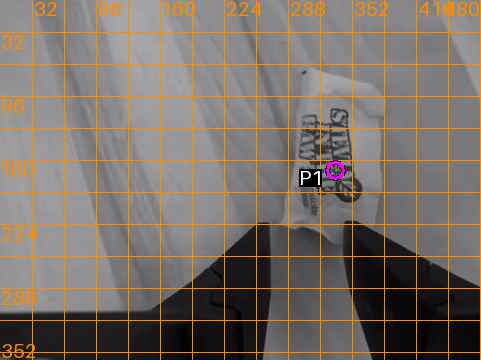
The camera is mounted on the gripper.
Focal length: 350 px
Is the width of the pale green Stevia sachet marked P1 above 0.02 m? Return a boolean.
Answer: true
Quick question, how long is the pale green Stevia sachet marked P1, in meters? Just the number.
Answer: 0.058
